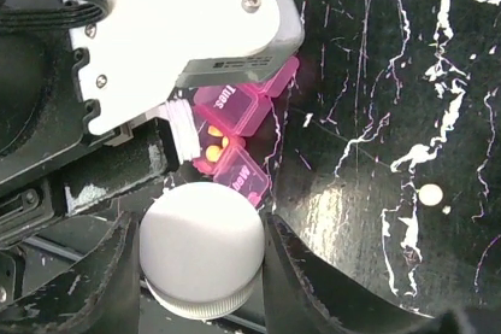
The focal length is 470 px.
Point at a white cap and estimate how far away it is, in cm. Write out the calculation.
Position in the image: (201, 238)
Opposite edges: (201, 182), (201, 318)
Span in the image = 318 - 182 = 136 px
Physical span ≈ 4.0 cm
Depth = focal length × physical span / span in the image = 470 × 4.0 / 136 = 13.8 cm
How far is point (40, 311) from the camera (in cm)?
8.3
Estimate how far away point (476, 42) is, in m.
0.22
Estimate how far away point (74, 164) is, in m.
0.19
